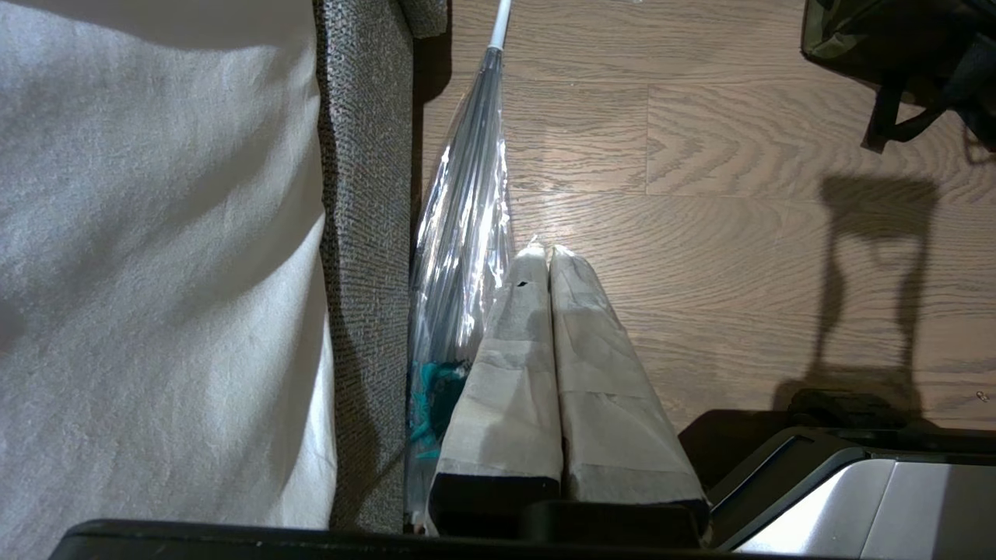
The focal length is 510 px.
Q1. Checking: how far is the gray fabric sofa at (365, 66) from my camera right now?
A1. About 31.9cm.

